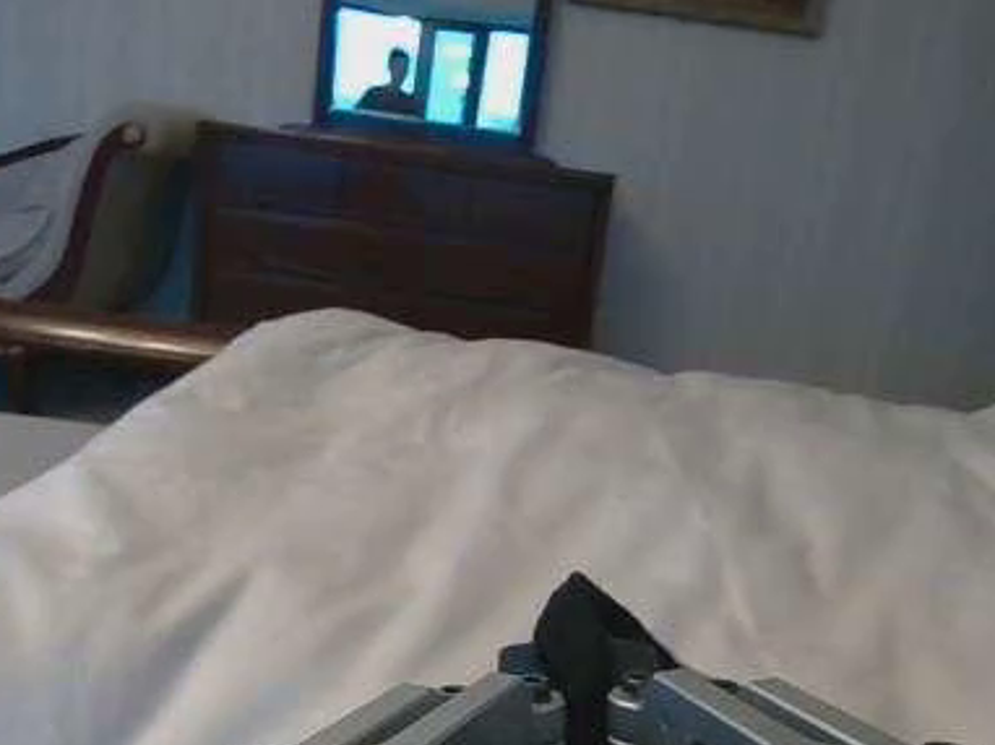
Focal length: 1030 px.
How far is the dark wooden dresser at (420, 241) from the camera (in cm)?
285.8
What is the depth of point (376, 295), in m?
2.90
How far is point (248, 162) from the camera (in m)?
2.81
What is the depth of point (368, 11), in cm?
315.7
